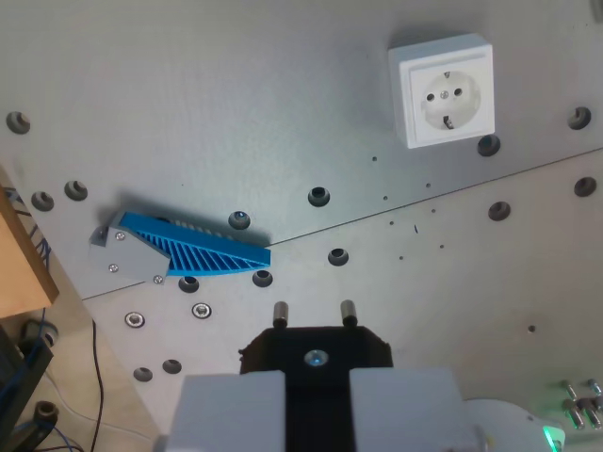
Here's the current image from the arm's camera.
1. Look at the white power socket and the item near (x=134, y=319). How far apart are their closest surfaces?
approximately 28.6cm
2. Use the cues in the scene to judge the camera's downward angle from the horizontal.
approximately 63°
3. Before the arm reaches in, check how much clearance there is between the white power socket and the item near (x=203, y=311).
approximately 23.4cm
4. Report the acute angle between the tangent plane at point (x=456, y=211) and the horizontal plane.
approximately 0°
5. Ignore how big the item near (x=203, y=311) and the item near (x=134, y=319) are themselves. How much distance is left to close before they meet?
approximately 4.6cm
